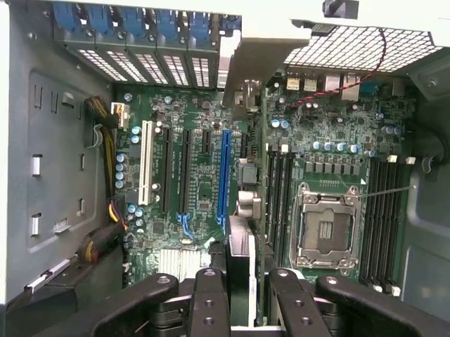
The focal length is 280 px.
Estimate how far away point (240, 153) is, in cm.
29.2
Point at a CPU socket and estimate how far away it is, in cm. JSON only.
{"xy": [326, 228], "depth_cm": 30.3}
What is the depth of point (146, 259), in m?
0.297
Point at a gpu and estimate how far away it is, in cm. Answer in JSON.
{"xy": [241, 259], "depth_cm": 11.8}
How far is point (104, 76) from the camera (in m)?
0.260
